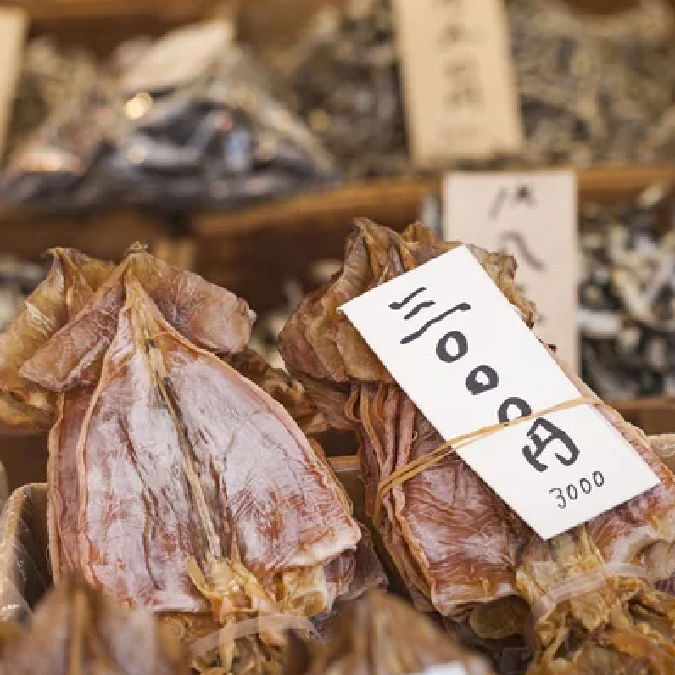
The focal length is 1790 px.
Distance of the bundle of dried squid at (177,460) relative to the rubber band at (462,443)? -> 140 mm
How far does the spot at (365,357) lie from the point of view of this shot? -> That's 882 mm.
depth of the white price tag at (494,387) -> It's roughly 878 mm from the lens.
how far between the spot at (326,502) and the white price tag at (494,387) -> Roughly 99 mm in a straight line.
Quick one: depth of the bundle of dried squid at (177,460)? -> I'd say 876 mm.
